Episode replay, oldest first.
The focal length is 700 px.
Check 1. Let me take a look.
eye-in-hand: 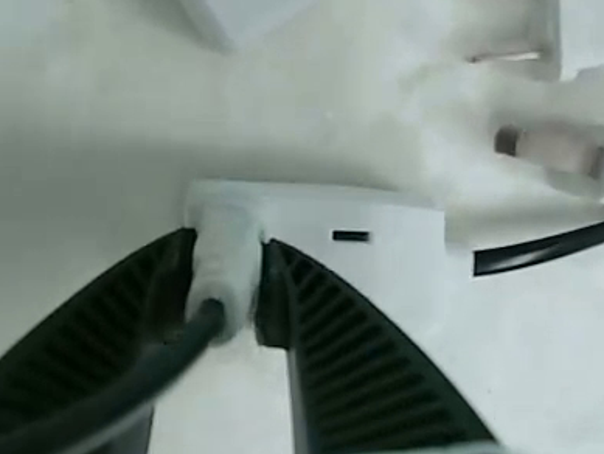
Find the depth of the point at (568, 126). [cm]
14.2 cm.
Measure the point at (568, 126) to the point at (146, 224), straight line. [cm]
8.5 cm.
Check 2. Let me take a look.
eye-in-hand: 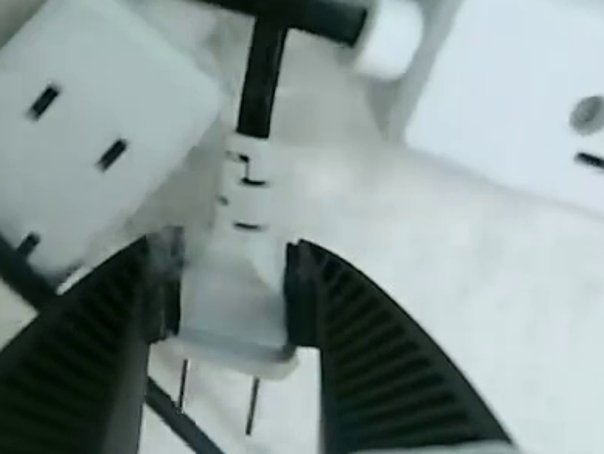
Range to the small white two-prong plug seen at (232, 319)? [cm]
12.3 cm.
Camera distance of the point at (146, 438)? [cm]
16.3 cm.
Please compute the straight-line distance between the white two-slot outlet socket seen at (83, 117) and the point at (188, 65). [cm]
2.0 cm.
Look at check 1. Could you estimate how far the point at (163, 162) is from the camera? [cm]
13.4 cm.
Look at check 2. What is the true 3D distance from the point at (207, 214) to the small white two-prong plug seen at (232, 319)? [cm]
2.2 cm.
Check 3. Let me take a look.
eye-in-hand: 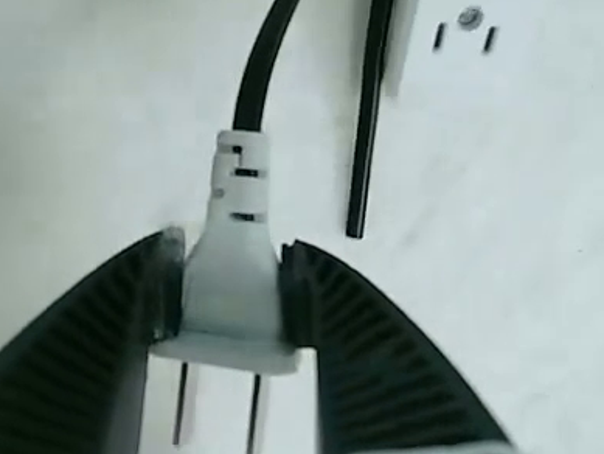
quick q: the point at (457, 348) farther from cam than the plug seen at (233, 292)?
Yep.
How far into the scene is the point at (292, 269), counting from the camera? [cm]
12.6 cm.
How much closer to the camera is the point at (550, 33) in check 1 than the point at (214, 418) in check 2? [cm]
2.8 cm.
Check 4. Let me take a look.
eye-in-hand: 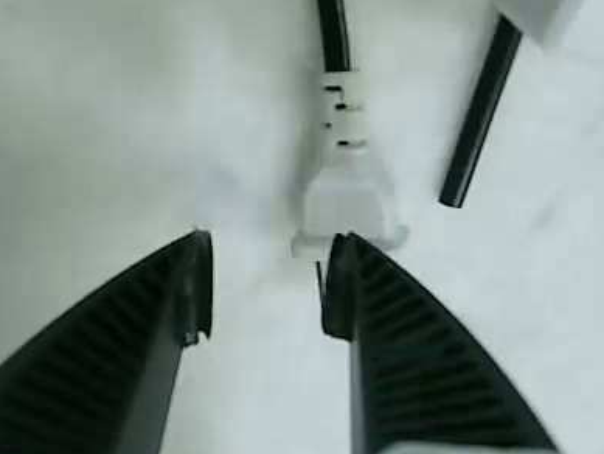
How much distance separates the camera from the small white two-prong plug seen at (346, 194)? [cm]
15.7 cm.
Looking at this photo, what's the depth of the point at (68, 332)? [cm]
10.3 cm.
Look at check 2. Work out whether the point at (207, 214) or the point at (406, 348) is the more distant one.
The point at (207, 214).
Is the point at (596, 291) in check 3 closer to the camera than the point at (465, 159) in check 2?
Nope.
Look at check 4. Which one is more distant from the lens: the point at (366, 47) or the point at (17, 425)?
The point at (366, 47).
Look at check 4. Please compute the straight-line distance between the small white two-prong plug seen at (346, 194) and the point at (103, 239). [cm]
5.7 cm.
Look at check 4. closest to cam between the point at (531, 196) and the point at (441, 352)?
The point at (441, 352).
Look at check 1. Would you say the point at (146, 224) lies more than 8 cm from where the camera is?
Yep.
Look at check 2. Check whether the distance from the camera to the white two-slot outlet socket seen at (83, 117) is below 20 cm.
Yep.
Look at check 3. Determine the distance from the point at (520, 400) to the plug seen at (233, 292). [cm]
14.7 cm.
